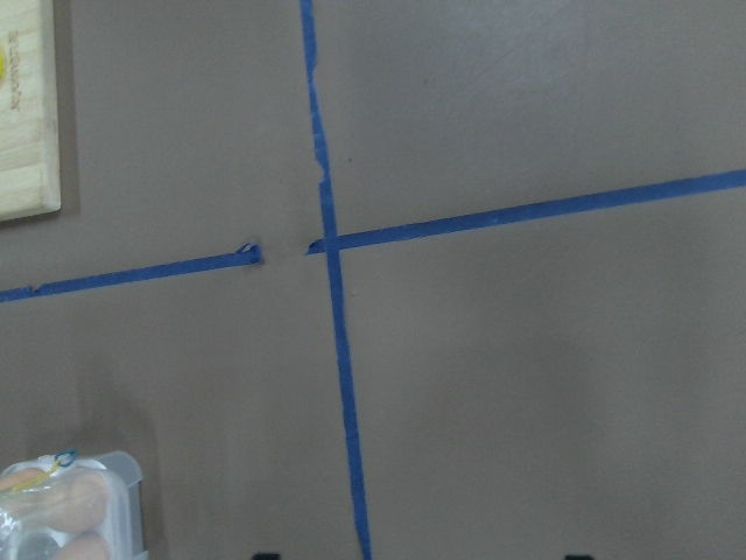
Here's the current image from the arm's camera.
(1) How wide do my fingers need to spread to hold the egg at (x=76, y=502)?
A. 9 cm
B. 4 cm
C. 2 cm
Solution: B
(2) Tell me the distance from the camera to the egg at (x=76, y=502).
A. 36 cm
B. 61 cm
Solution: A
